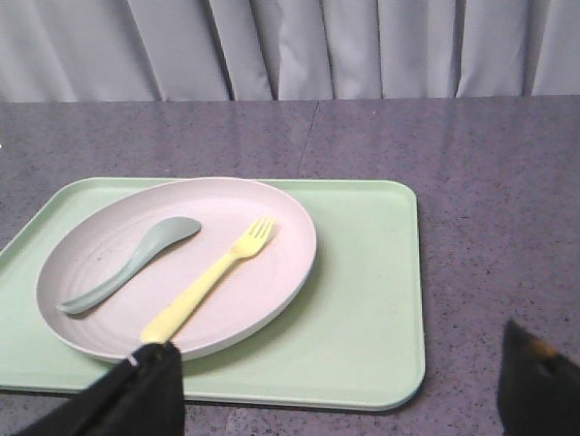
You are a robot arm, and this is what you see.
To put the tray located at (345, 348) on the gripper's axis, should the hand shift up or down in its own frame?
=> down
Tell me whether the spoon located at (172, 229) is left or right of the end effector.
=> left
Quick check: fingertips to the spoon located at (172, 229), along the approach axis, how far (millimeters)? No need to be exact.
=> 345
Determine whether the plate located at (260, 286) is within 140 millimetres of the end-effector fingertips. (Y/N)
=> N.
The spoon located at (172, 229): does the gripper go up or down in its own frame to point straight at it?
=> down
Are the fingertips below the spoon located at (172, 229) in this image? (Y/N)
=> Y.
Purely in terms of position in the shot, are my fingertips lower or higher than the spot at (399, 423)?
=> Higher.
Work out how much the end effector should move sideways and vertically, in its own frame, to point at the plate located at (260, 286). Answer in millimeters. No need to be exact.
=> left: 61, down: 118
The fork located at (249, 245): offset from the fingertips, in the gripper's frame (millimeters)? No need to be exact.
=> left: 76, down: 99, forward: 332
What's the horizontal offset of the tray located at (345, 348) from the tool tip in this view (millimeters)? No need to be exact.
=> right: 9
